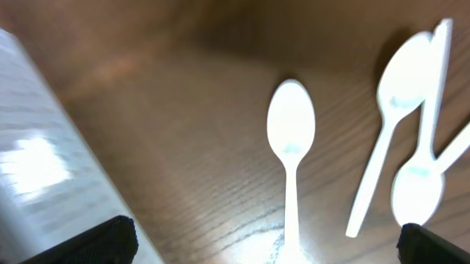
- the white spoon at (418,184) approach-axis distance ahead of gripper (inches): 5.0
- sideways offset of the white spoon at (418,184) from fingertips (inches; positive means right): 5.0
